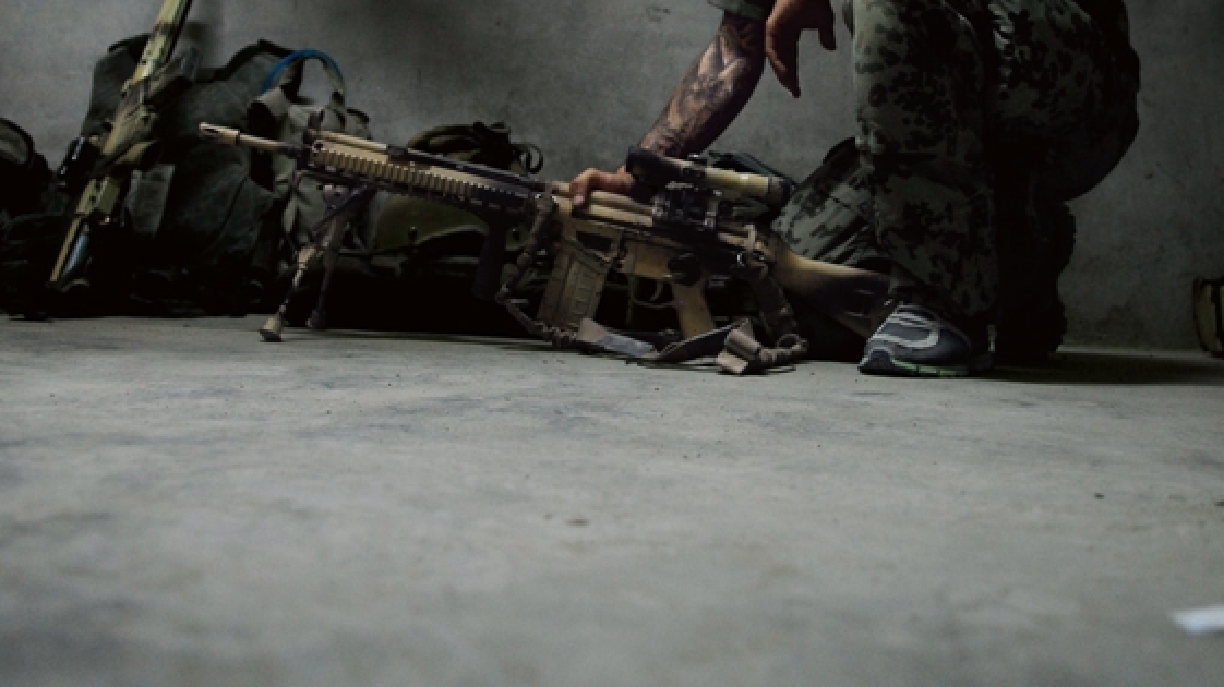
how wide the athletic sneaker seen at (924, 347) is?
0.09 m
